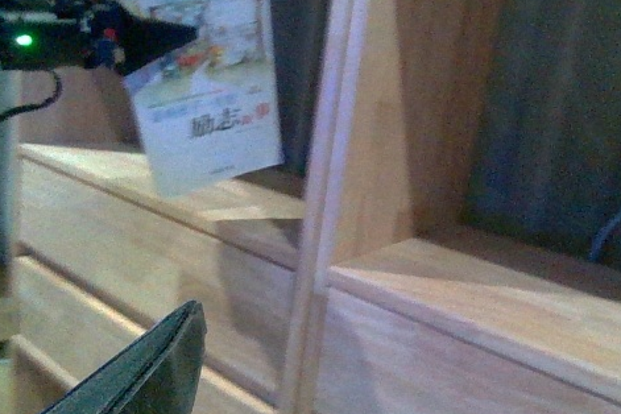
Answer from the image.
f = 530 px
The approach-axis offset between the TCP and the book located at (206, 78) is 40.9 cm.
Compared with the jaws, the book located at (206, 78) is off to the left.
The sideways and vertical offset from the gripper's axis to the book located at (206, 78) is 16.5 cm left and 7.6 cm down.
